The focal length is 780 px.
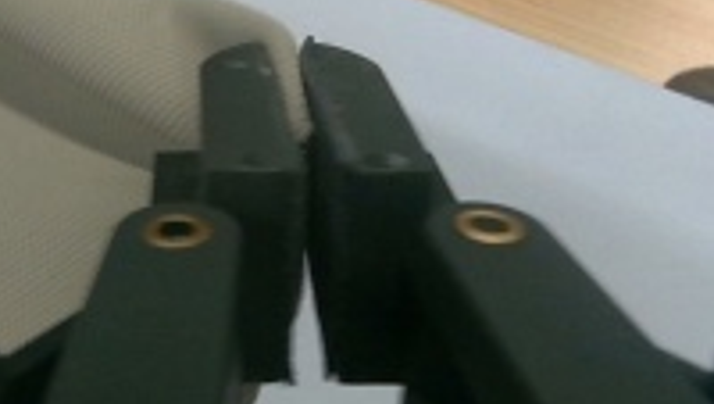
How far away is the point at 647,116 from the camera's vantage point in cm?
28.3

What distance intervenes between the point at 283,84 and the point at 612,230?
0.179 m

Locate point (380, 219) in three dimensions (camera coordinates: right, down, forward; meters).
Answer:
(0.002, 0.002, 0.082)

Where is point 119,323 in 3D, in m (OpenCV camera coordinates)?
(-0.019, 0.010, 0.061)

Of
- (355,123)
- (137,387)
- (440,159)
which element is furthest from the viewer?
(440,159)

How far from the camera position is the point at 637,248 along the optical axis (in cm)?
25.5

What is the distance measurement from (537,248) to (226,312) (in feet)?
0.096

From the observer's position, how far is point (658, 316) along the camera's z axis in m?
0.244

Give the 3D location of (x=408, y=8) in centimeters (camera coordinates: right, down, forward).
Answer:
(2.0, -7.6, 30.6)

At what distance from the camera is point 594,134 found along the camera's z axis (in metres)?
0.277

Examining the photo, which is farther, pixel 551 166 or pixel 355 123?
pixel 551 166

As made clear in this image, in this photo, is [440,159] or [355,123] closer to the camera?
[355,123]

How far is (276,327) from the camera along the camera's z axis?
3.37 inches

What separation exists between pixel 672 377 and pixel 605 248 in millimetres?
201

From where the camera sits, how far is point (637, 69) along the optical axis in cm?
32.1

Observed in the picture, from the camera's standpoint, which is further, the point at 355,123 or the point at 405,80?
the point at 405,80

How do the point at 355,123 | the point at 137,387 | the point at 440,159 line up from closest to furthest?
the point at 137,387
the point at 355,123
the point at 440,159

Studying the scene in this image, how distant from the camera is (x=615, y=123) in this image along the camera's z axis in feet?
0.919

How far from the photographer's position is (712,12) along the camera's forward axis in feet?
1.112

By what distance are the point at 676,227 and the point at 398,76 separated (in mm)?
101

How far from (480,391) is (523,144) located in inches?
8.49

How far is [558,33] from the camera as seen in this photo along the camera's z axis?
330 mm
